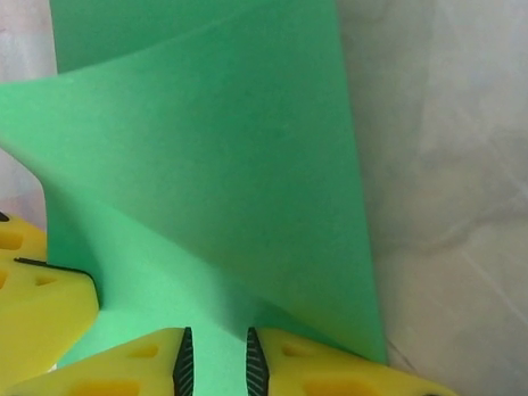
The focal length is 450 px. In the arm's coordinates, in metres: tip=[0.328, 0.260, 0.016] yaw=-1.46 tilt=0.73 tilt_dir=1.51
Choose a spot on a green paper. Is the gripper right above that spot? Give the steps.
Green paper: at (187, 142)
Going straight down, the gripper lands at: (235, 338)
Gap right in the picture ~ -0.007 m
Gap up in the picture ~ 0.043 m
Picture right, in the arm's axes = (cos(yaw), sin(yaw)) = (cos(-1.46), sin(-1.46)) = (0.111, -0.994)
Picture up, in the arm's axes = (-sin(yaw), cos(yaw)) = (0.994, 0.111)
Move = gap right * picture right + gap up * picture up = -0.007 * (0.111, -0.994) + 0.043 * (0.994, 0.111) = (0.042, 0.012) m
New position = tip + move = (0.328, 0.260) + (0.042, 0.012) = (0.370, 0.272) m
Distance to move = sqrt(0.042**2 + 0.012**2) = 0.044 m
Lined up (within 0.02 m)? 0.044 >= 0.02, so no
